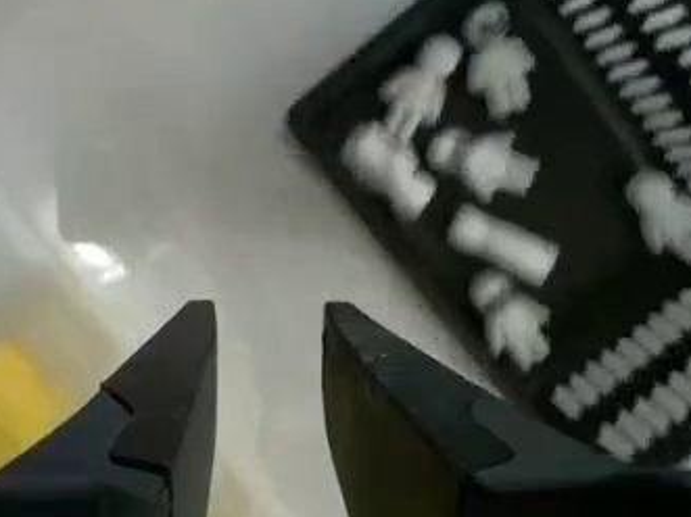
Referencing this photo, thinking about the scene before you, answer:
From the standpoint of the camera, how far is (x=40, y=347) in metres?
0.23

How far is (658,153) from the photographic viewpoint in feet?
0.83

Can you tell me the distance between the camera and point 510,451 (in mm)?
68

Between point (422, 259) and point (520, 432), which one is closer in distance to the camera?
point (520, 432)

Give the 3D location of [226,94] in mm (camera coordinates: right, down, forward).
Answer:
(-41, -56, 227)

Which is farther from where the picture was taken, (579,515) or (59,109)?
(59,109)

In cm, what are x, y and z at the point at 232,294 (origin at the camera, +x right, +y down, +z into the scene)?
(-4.1, 1.3, 24.0)

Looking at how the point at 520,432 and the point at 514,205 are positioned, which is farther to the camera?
the point at 514,205

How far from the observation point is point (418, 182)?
23.5 centimetres

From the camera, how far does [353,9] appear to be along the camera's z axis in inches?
9.10

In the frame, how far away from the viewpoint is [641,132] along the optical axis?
0.25 metres

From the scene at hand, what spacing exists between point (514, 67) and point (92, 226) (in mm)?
151

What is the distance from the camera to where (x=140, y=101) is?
0.724ft

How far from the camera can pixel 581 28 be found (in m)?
0.24

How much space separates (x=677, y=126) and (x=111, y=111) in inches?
7.28

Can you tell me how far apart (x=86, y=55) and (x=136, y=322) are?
0.308 ft

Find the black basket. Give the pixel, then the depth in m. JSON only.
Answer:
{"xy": [556, 167], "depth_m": 0.251}

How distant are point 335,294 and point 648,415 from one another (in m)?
0.10
